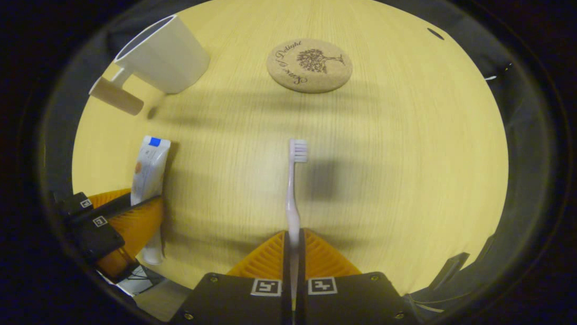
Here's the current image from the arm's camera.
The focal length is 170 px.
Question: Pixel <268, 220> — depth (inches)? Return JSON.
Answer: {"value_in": 6.1}

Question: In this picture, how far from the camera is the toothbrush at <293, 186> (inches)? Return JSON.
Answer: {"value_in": 6.1}

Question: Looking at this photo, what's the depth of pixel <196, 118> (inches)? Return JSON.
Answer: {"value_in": 6.8}

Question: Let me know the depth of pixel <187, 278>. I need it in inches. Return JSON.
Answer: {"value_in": 6.0}

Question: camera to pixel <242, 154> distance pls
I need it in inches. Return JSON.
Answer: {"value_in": 6.4}

